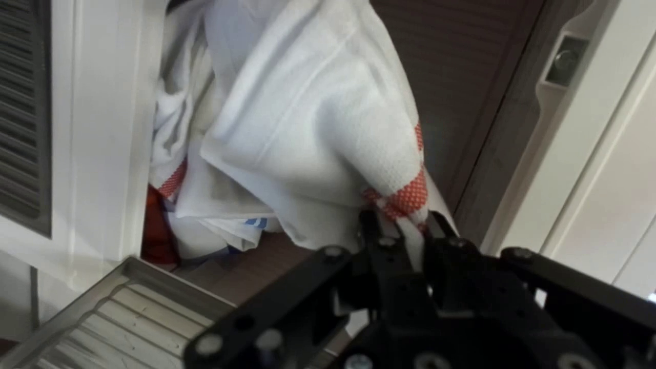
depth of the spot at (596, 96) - 147 millimetres
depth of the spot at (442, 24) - 394 millimetres
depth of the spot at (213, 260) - 331 millimetres
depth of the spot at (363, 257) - 128 millimetres
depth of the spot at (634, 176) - 150 millimetres
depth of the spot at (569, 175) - 155 millimetres
